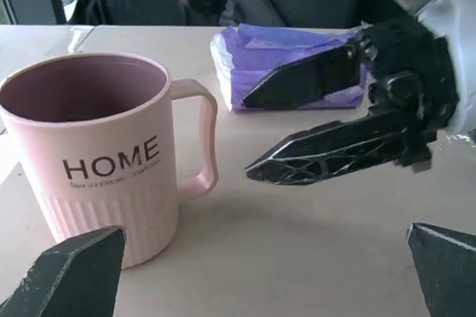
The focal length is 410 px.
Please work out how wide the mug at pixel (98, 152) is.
4.0 inches
